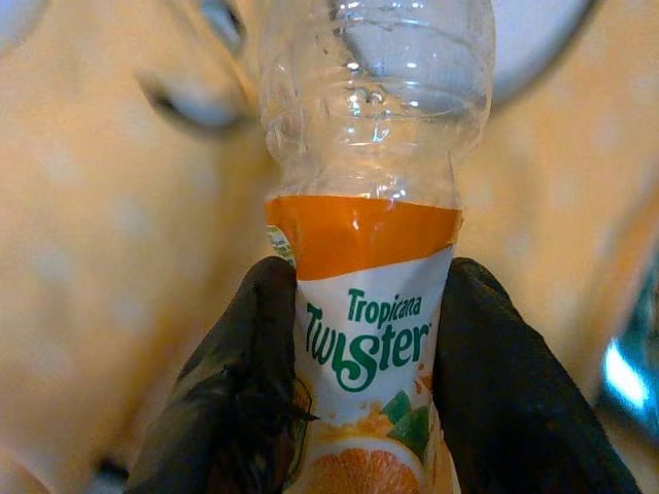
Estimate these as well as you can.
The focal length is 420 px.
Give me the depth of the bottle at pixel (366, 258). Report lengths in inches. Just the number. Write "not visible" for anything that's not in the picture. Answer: 2.9
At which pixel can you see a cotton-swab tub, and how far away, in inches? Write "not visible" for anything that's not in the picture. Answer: not visible
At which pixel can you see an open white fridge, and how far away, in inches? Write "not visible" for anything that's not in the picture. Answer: not visible
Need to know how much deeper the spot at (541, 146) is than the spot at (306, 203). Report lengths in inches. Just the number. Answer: 3.2
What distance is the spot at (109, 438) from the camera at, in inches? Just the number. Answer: 5.4
